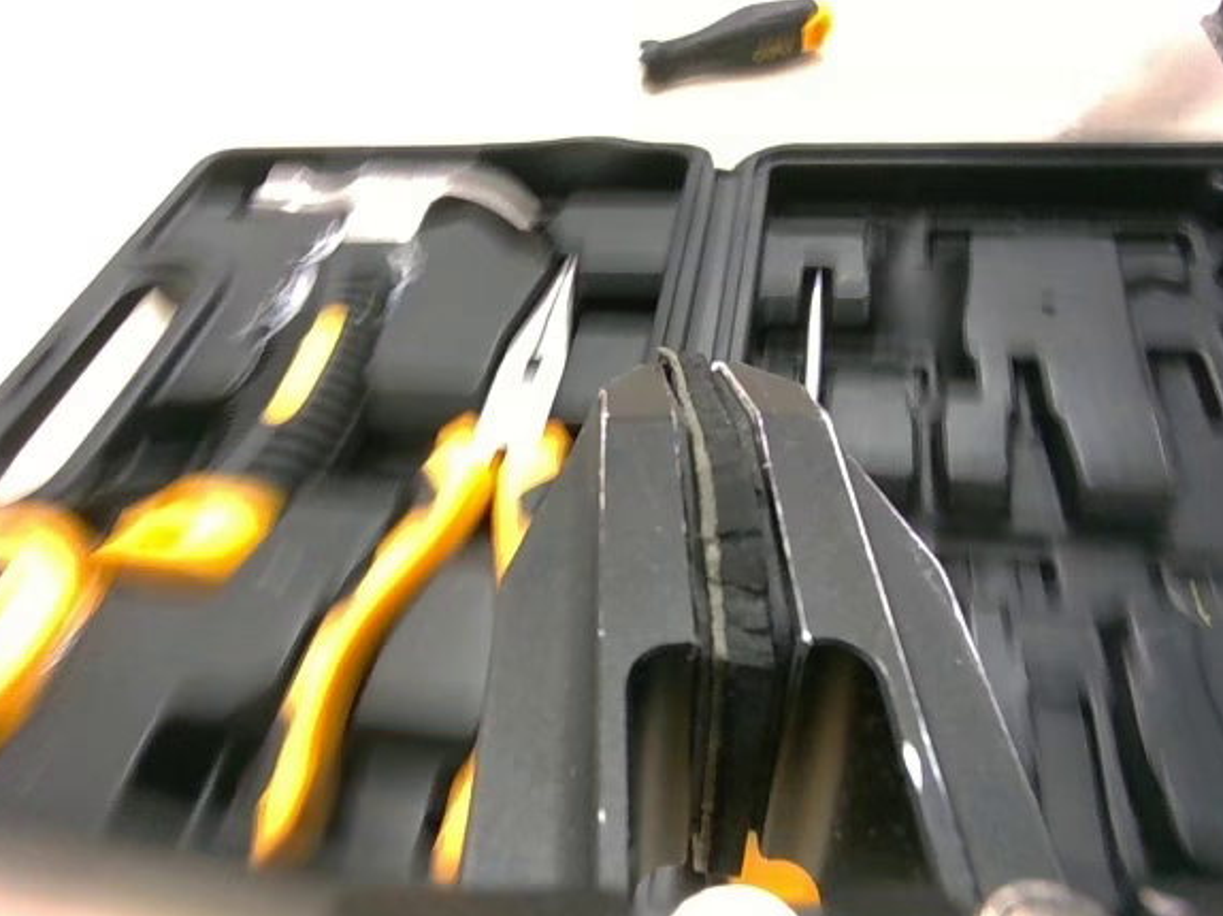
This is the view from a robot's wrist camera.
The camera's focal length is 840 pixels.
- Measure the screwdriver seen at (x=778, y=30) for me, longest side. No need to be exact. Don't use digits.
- eight centimetres
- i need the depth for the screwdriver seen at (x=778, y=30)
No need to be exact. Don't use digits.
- thirty-four centimetres
